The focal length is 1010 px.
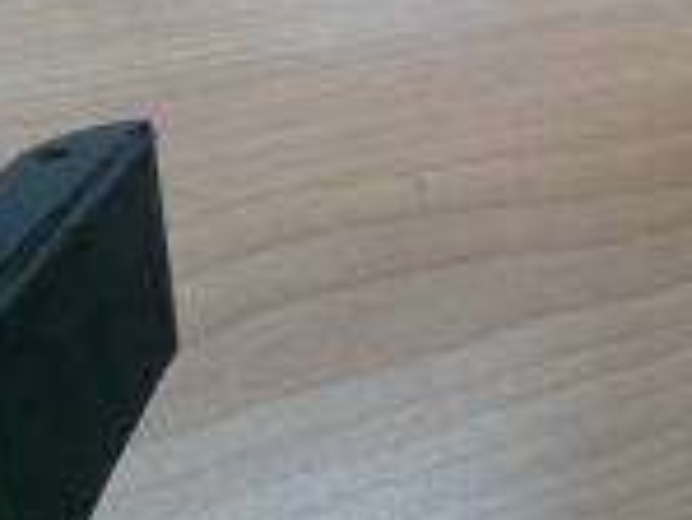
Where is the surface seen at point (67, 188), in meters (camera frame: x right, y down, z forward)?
(-0.024, -0.007, 0.094)

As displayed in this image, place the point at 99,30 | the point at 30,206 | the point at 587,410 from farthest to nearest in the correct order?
the point at 99,30, the point at 587,410, the point at 30,206

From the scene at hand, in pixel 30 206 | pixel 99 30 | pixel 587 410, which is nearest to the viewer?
pixel 30 206

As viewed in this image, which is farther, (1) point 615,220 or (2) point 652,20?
(2) point 652,20

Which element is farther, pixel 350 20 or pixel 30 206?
pixel 350 20

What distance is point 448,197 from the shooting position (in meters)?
0.216

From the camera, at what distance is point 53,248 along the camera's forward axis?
8.5 centimetres

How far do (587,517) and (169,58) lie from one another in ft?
0.461

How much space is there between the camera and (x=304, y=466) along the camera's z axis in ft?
0.596

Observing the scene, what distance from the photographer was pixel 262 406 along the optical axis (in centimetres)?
18.9

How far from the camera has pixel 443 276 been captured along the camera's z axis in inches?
8.05

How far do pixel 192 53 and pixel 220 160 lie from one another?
34mm

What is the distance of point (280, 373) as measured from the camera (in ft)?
0.631

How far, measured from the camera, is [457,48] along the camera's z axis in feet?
0.796

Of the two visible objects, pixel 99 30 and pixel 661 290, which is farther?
pixel 99 30

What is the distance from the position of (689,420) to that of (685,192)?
0.057 meters

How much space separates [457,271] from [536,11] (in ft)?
0.277

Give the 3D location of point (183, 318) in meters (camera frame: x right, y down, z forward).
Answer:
(-0.030, 0.011, 0.200)

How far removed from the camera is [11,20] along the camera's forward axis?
0.247 m

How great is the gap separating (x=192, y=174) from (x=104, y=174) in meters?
0.123

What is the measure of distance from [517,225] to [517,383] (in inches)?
1.48

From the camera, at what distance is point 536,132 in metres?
0.227

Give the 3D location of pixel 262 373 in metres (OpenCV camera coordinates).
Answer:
(-0.015, 0.021, 0.192)
